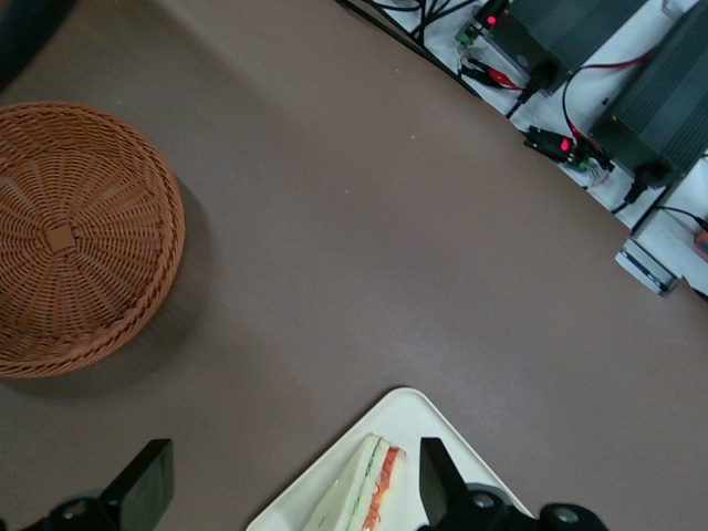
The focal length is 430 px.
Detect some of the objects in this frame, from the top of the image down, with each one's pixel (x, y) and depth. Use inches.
black power supply: [548, 40]; 20.0 in
black power supply: [656, 129]; 20.0 in
brown wicker basket: [92, 228]; 18.9 in
white rectangular plate: [404, 416]; 19.4 in
sandwich: [360, 498]; 16.8 in

